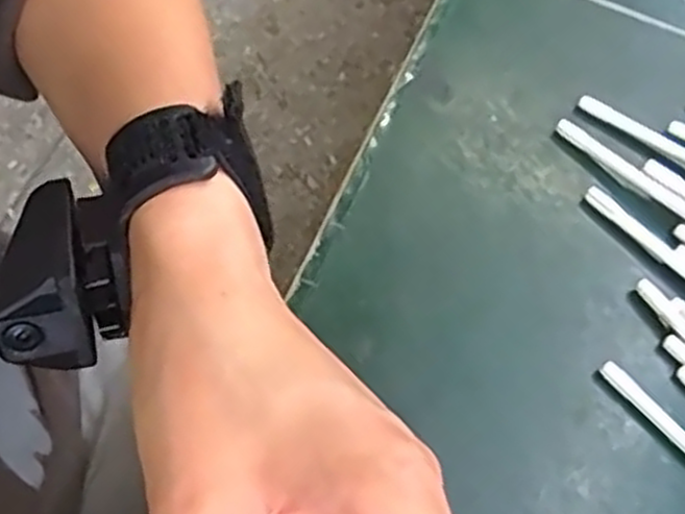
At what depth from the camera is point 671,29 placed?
38.8 centimetres

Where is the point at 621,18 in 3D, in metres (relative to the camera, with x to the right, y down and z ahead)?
(0.126, -0.106, 0.390)

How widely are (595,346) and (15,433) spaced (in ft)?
0.822

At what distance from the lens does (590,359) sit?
0.308m

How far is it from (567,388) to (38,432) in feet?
0.755

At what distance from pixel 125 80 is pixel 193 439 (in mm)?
143

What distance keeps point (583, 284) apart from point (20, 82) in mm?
250

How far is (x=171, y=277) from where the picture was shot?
0.205m

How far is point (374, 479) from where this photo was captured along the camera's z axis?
174mm

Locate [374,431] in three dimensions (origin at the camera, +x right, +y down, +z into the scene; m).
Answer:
(0.007, 0.041, 0.181)

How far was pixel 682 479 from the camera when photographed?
288 millimetres

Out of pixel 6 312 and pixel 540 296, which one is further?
pixel 540 296

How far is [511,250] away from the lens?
1.074 ft

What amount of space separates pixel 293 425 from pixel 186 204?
0.073 meters

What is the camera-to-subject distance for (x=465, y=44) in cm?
37.1

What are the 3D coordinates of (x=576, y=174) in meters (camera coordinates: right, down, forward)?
(0.095, -0.032, 0.344)

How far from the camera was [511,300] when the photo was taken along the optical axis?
0.317 metres

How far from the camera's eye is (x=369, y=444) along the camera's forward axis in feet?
0.586

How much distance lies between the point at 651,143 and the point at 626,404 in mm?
117
